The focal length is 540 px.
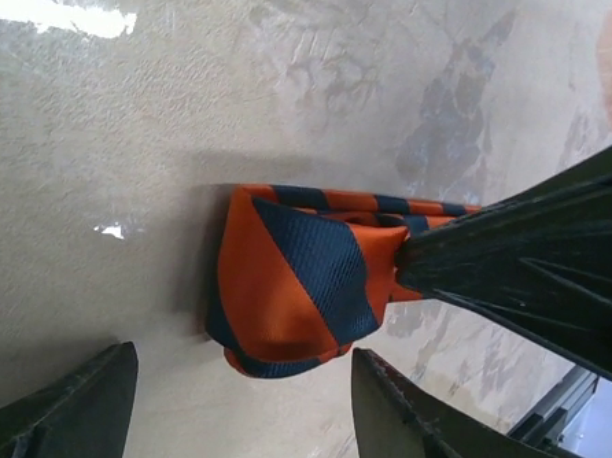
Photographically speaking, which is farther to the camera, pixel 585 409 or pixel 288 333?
pixel 585 409

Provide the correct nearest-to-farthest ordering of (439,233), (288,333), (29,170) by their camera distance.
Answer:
(29,170) < (288,333) < (439,233)

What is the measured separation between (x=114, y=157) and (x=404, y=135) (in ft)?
0.45

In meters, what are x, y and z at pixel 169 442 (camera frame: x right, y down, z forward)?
(-0.045, 0.070, 0.169)

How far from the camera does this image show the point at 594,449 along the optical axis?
2.690ft

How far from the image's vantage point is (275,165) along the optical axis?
0.18 meters

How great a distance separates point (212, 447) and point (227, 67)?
5.07 inches

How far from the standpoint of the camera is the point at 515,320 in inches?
6.69

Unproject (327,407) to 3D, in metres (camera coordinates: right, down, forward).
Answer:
(0.010, 0.082, 0.241)

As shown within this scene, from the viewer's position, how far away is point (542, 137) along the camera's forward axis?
365 millimetres

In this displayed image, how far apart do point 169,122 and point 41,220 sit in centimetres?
4.2

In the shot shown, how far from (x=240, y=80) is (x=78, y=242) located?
2.57 inches

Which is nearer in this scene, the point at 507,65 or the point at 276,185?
the point at 276,185

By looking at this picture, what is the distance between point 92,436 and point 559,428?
2.178ft

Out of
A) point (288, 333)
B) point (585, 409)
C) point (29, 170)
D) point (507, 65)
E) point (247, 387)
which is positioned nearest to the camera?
point (29, 170)

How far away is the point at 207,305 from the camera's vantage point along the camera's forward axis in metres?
0.16

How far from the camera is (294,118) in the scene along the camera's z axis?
0.582 ft

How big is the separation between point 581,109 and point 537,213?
11.76 inches

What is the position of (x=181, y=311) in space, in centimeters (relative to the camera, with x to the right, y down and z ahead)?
(-3.8, 2.5, 15.9)

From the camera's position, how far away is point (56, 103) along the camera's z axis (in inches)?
4.60

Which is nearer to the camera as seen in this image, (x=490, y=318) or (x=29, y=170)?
(x=29, y=170)

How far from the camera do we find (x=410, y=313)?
0.28 m

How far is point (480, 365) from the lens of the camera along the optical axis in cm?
39.5
